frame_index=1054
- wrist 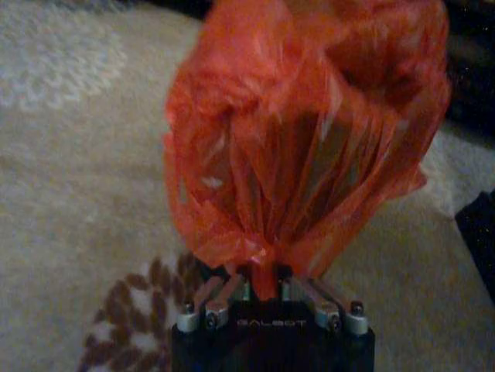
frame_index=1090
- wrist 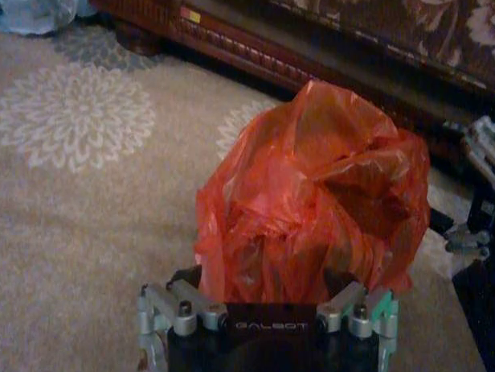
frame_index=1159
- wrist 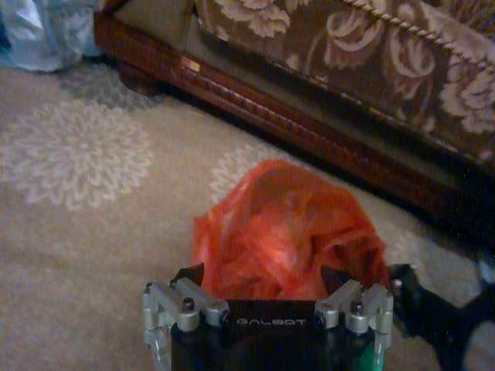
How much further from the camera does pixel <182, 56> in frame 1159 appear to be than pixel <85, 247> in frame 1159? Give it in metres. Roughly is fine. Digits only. 0.27
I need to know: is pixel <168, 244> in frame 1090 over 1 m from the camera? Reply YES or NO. NO
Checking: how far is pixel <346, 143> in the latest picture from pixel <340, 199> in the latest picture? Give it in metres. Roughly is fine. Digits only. 0.48
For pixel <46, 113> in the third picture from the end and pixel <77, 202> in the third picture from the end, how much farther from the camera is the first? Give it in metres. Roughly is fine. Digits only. 0.07
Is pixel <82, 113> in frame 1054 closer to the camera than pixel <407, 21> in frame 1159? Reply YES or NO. YES
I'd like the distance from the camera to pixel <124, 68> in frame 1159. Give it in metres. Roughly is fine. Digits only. 0.83
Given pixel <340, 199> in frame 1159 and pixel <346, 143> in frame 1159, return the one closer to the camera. pixel <340, 199> in frame 1159
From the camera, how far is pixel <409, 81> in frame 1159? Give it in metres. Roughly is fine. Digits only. 0.64
